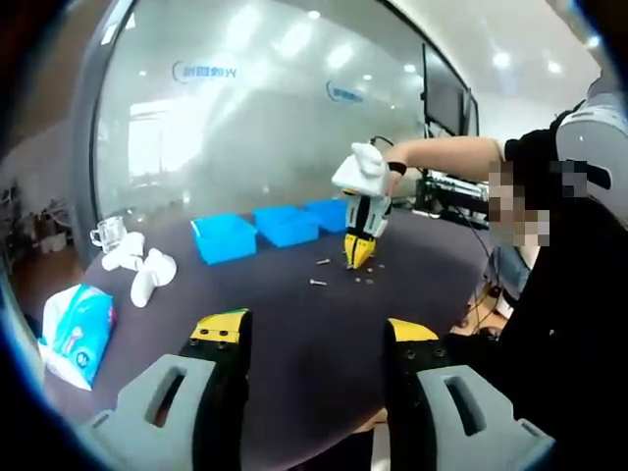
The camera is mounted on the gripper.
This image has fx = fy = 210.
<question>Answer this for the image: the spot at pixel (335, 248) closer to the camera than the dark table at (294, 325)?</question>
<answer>nope</answer>
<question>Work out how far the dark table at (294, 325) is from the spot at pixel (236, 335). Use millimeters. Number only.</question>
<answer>162</answer>
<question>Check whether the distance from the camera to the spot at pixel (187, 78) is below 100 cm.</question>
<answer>yep</answer>
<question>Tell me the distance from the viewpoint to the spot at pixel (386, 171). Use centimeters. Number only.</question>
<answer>28.3</answer>
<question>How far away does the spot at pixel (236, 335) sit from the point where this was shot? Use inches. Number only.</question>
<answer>3.2</answer>
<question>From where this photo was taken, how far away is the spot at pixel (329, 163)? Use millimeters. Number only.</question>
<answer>906</answer>
